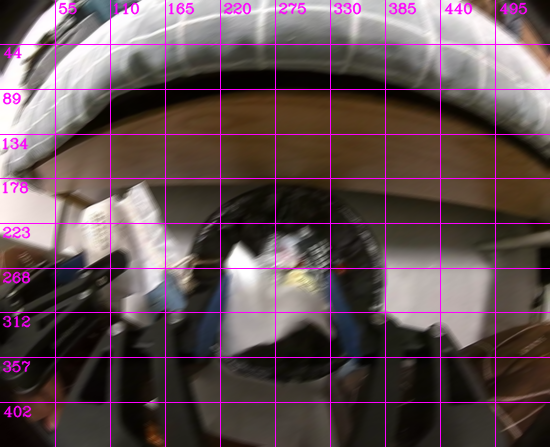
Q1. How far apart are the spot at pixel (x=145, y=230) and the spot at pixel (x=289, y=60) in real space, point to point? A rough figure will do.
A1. They're about 176 millimeters apart.

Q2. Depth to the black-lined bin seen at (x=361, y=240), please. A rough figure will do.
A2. The depth is 278 millimeters.

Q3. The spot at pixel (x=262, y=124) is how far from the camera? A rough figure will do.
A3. Around 180 millimeters.

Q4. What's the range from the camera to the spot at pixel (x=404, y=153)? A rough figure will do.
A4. Around 187 millimeters.

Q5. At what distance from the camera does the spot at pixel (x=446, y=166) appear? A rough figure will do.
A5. It's about 185 millimeters away.

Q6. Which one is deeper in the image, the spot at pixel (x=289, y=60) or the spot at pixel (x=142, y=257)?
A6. It would be the spot at pixel (x=142, y=257).

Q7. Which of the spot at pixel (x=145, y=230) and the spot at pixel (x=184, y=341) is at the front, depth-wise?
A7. That's the spot at pixel (x=184, y=341).

